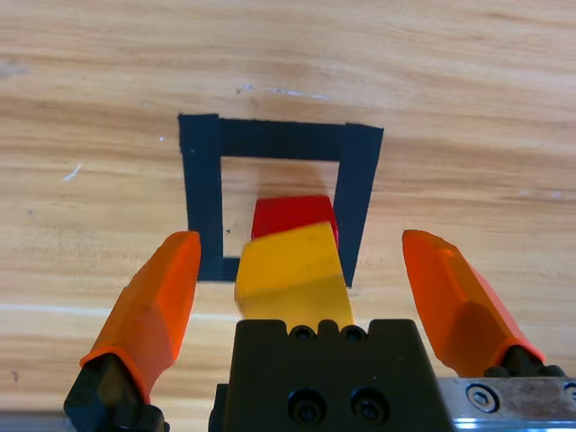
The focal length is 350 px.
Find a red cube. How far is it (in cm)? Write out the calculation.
Pixel: (283, 213)
Edge pixels: (254, 214), (336, 221)
Size in pixels = √((336 − 254)² + (221 − 214)²) = 82 px
Real size ≈ 4.2 cm
Distance = focal length × real size / size in pixels = 350 × 4.2 / 82 = 17.9 cm
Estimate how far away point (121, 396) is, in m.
0.082
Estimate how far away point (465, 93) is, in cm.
17.0
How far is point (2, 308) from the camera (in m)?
0.230
